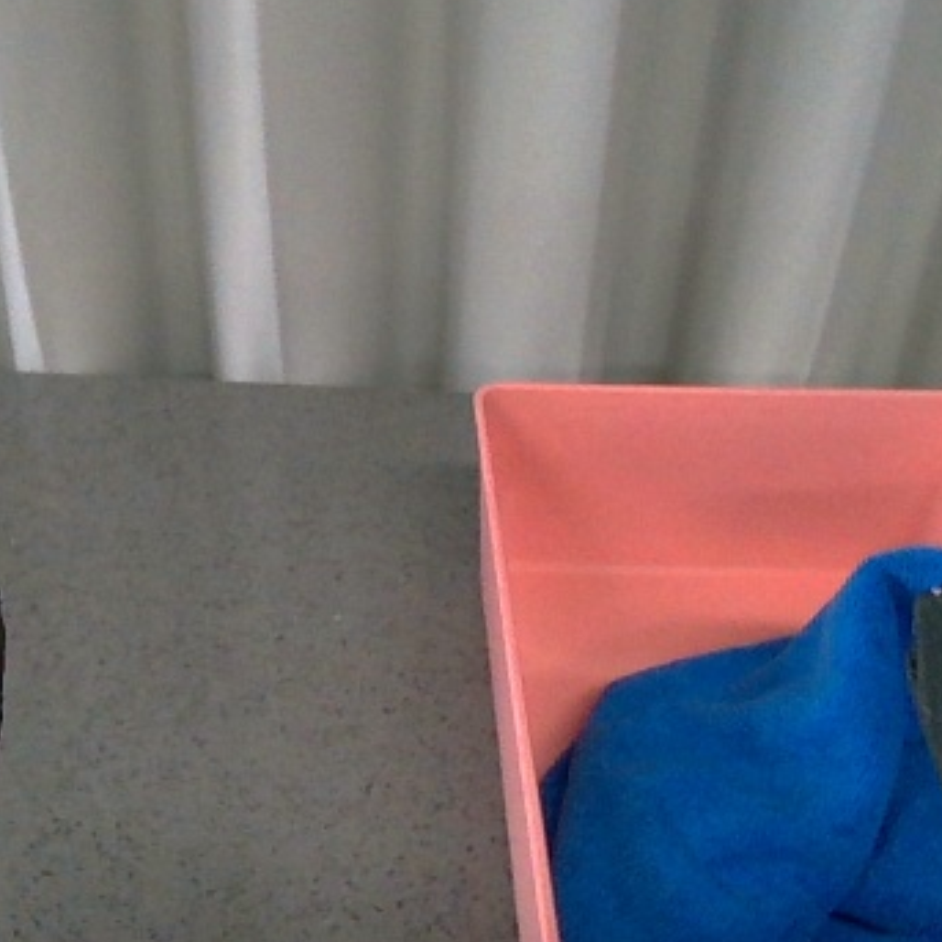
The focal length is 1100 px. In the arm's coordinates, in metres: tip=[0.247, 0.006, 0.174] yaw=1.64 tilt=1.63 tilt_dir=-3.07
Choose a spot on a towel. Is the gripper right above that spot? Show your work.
Towel: pixel (819, 817)
Spot straight below the gripper: below the picture
Offset right in the picture ~ 0.137 m
Offset up in the picture ~ 0.167 m
Picture right, in the arm's axes = (cos(yaw), sin(yaw)) = (cos(1.64), sin(1.64)) = (-0.069, 0.998)
Picture up, in the arm's axes = (-sin(yaw), cos(yaw)) = (-0.998, -0.069)
Move = offset right * picture right + offset up * picture up = 0.137 * (-0.069, 0.998) + 0.167 * (-0.998, -0.069) = (-0.176, 0.125) m
Target = tip + move = (0.247, 0.006) + (-0.176, 0.125) = (0.071, 0.131) m
Length of the move = sqrt((-0.176)**2 + 0.125**2) = 0.216 m
Lined up (within 0.02 m)? 0.216 >= 0.02, so no
